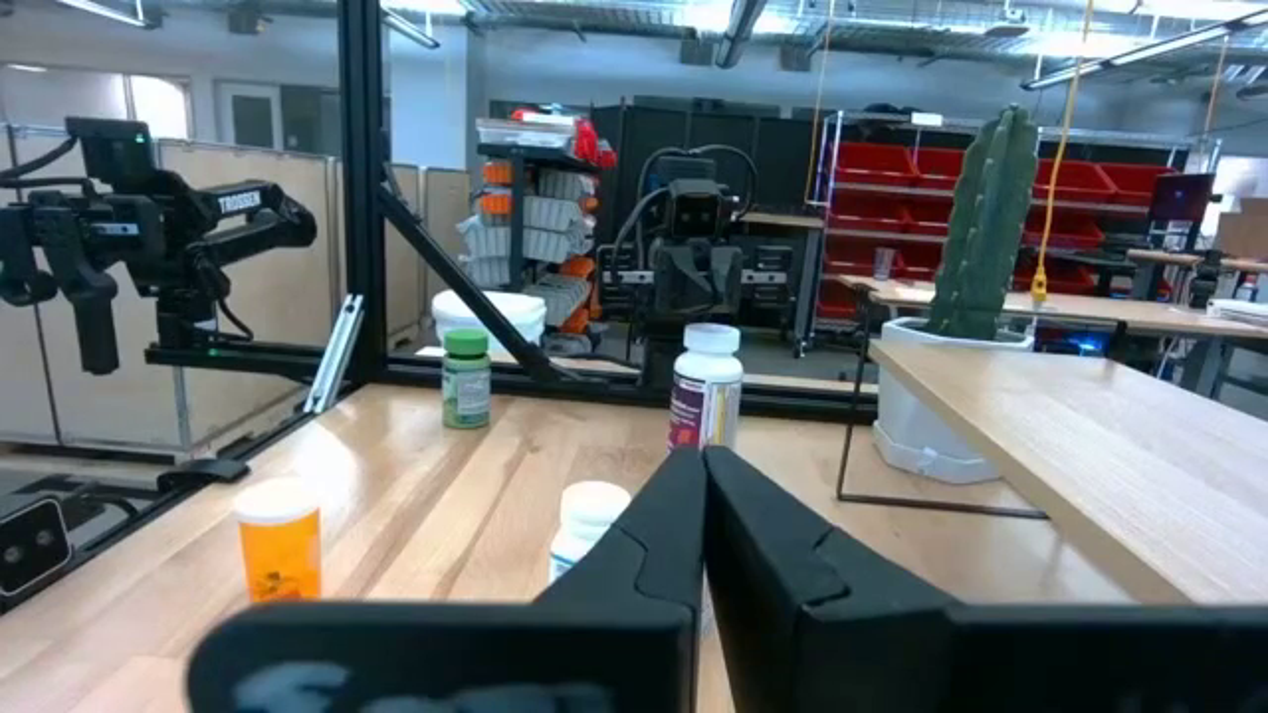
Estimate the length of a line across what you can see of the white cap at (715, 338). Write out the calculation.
Real size: about 5.1 cm
Edge pixels: (684, 338), (739, 338)
Size in the image = 739 - 684 = 55 px
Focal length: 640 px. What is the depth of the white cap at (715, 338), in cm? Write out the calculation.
Distance = focal length * real size / size in the image = 640 * 5.1 / 55 = 59.3 cm
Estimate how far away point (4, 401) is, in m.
2.185
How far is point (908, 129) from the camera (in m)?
4.588
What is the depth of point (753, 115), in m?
4.381
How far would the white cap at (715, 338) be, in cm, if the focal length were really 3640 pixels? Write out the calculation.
Distance = focal length * real size / size in the image = 3640 * 5.1 / 55 = 337.5 cm
